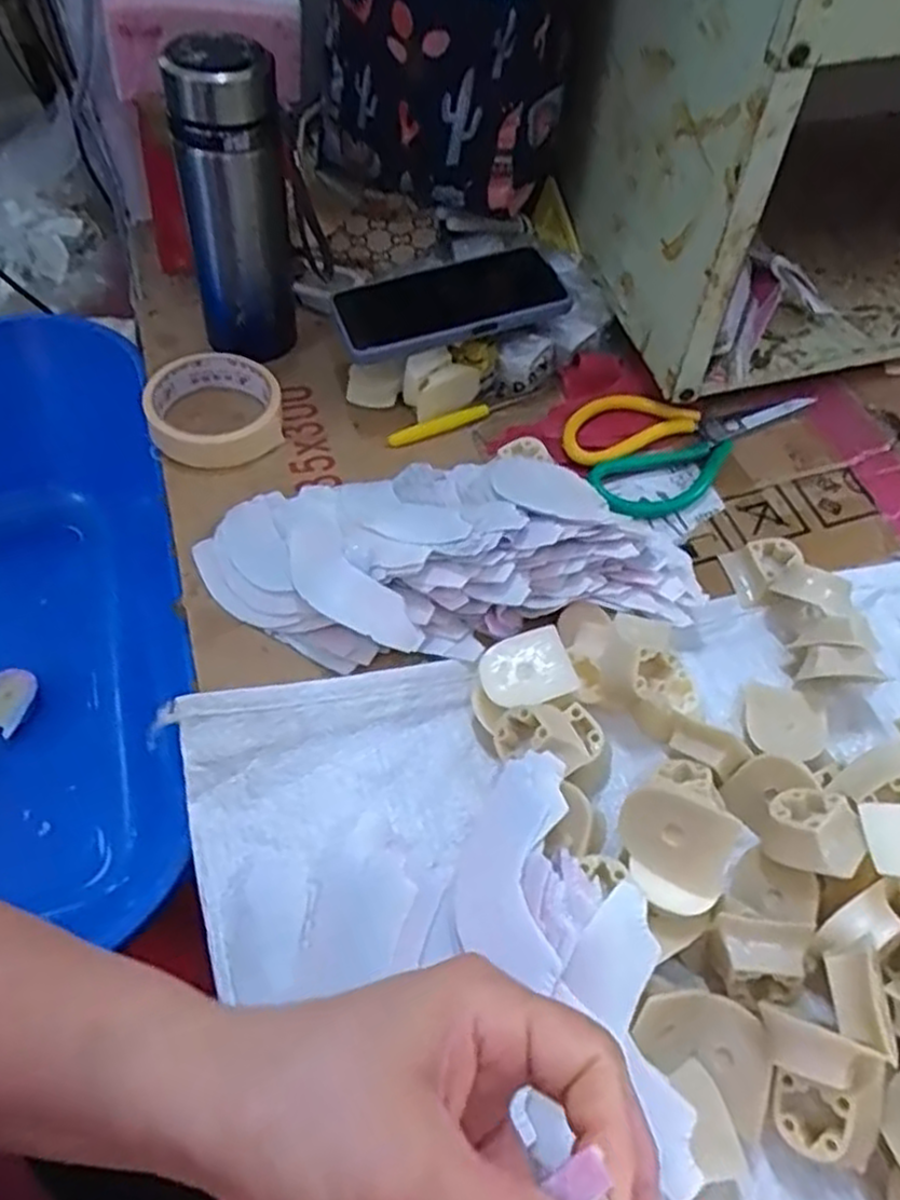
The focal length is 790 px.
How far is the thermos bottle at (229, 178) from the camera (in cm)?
55.3
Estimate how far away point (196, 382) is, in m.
0.547
